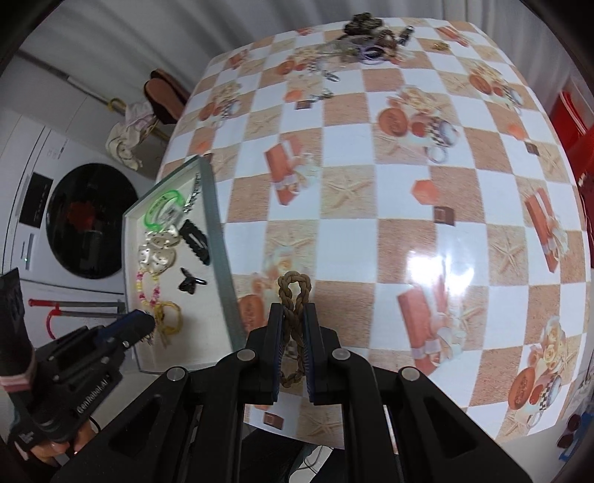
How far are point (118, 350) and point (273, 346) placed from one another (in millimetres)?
135

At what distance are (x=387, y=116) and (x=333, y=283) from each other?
0.223 metres

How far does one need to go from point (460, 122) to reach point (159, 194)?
47.2 centimetres

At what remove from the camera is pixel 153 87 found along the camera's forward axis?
543 millimetres

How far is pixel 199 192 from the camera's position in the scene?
1.043ft

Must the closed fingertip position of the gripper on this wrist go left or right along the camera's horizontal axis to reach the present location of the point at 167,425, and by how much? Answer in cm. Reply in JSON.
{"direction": "left", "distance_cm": 3.3}

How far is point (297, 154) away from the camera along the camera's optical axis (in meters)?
0.274

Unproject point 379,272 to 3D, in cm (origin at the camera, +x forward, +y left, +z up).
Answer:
(21.4, -8.7, -1.9)

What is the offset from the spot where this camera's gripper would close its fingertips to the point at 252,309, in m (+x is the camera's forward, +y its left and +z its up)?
(0.128, 0.046, -0.028)

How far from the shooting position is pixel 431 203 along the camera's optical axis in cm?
20.4

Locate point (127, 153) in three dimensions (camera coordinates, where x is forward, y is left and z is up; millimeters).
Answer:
(707, 686, 420)

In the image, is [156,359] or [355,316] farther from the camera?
[156,359]

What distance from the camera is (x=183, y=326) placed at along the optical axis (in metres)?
0.286

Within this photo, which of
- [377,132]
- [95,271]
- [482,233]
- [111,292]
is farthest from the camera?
[111,292]

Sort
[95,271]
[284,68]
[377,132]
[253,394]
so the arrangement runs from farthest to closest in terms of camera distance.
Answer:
[95,271], [284,68], [377,132], [253,394]

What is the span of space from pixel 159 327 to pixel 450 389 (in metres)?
0.397

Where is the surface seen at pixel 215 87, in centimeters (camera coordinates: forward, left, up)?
(38.6, 16.7, 36.5)

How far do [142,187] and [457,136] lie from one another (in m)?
1.173

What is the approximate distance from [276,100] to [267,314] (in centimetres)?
32.2

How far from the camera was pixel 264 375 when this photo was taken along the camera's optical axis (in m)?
0.071

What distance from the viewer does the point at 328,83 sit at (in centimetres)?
28.1

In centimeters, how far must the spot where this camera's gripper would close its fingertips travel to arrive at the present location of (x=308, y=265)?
11.7

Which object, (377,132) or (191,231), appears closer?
(377,132)

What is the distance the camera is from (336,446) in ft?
0.609

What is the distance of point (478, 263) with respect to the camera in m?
0.174

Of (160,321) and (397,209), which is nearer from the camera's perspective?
(397,209)

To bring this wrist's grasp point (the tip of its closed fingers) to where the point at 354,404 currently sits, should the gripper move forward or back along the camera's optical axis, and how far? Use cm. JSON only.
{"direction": "back", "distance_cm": 7.7}
